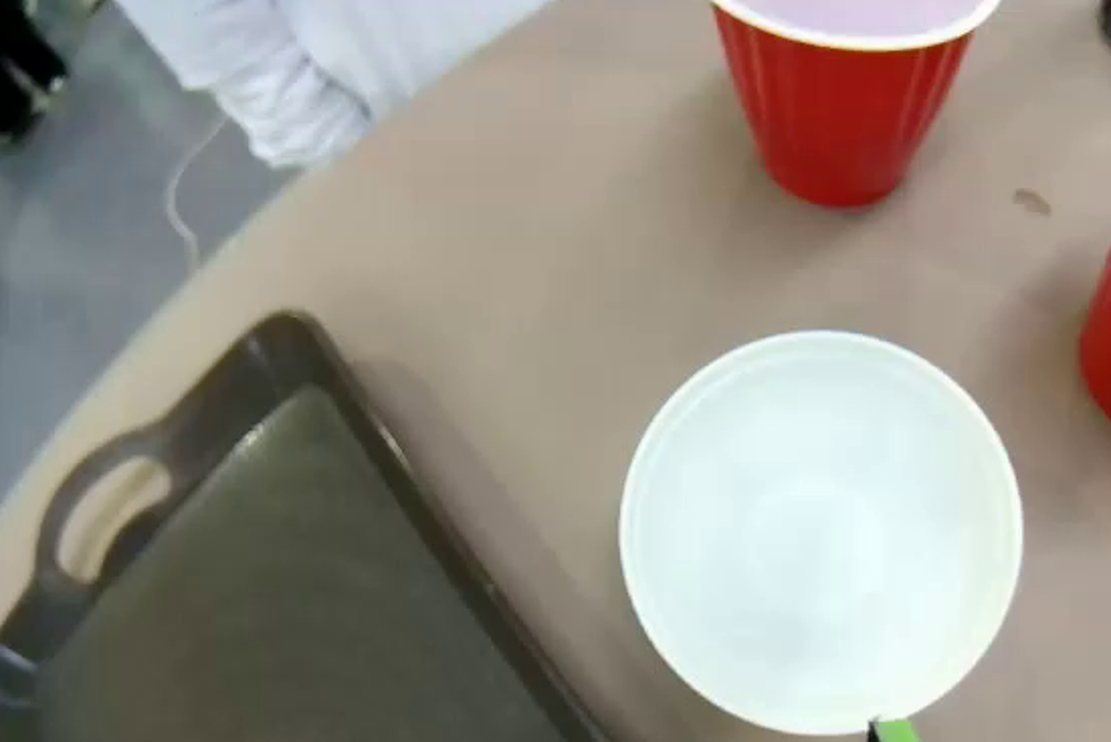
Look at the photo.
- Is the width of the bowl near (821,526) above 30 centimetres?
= No.
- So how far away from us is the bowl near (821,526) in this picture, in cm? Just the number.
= 21.9
